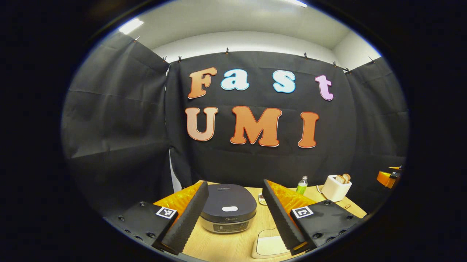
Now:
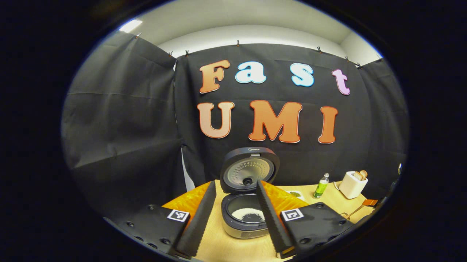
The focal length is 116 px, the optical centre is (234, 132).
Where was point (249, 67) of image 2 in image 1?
[234, 74]
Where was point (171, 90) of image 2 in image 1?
[162, 94]
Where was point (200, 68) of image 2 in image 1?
[190, 74]
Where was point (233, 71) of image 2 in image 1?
[219, 78]
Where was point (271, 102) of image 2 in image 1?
[252, 108]
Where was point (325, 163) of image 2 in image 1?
[305, 167]
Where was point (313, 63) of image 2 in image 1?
[297, 70]
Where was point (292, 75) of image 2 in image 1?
[274, 82]
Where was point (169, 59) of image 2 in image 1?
[163, 64]
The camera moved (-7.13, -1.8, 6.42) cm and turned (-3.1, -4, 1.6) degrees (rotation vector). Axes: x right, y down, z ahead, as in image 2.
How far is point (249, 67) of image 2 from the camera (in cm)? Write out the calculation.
Same point in image 1: (234, 74)
Lens distortion: too large to triangulate
Estimated depth ≈ 76.8 cm
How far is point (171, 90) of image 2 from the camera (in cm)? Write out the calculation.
Same point in image 1: (162, 94)
Lens distortion: too large to triangulate
Estimated depth ≈ 90.3 cm
